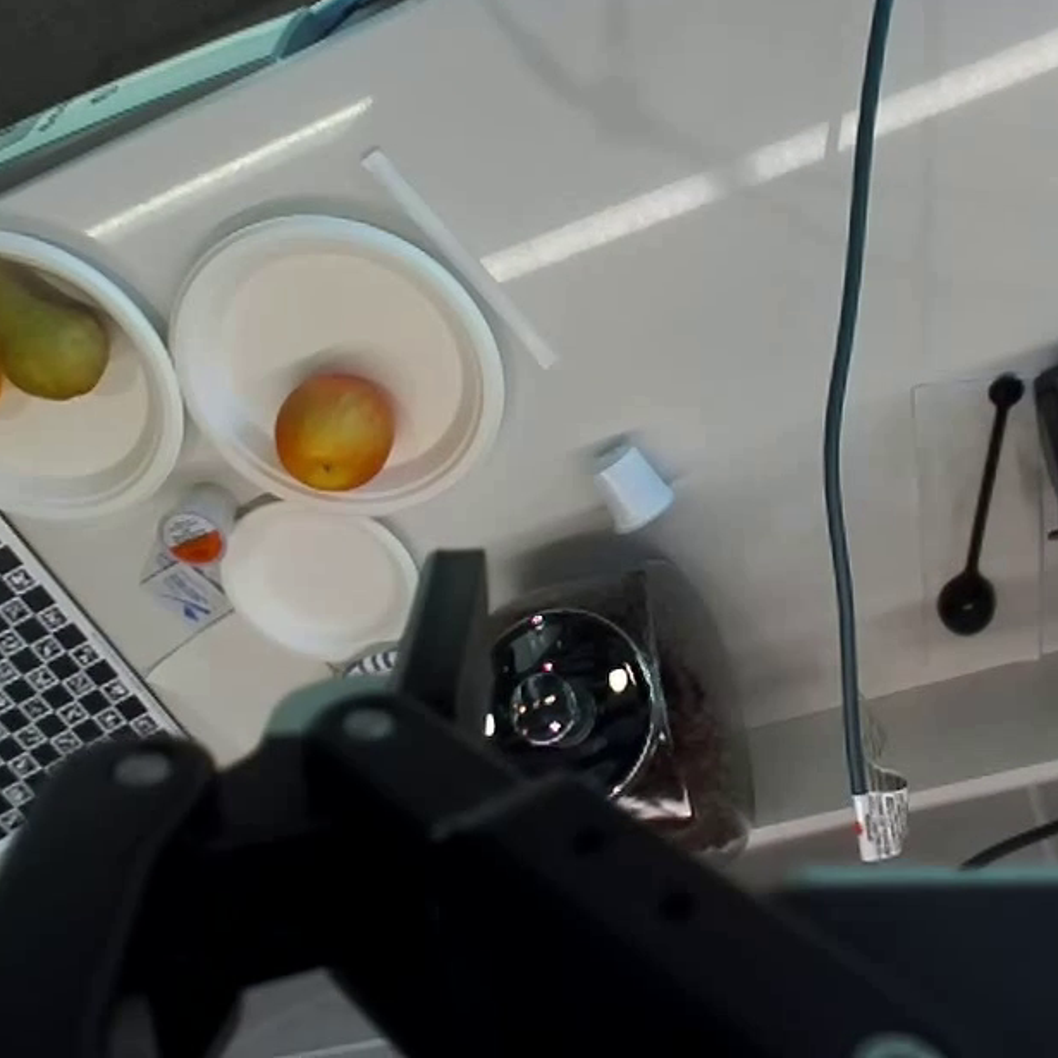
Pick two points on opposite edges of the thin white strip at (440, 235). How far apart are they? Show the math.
Real size ≈ 17.8 cm
Edge pixels: (367, 153), (554, 362)
Size in pixels = √((554 - 367)² + (362 - 153)²) = 280 px
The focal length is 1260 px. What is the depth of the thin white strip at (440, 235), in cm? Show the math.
Distance = focal length × real size / size in pixels = 1260 × 17.8 / 280 = 80.1 cm
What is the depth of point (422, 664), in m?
0.128
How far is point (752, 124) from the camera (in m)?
0.735
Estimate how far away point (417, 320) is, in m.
0.828
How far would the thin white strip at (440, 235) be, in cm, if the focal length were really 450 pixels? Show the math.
Distance = focal length × real size / size in pixels = 450 × 17.8 / 280 = 28.6 cm
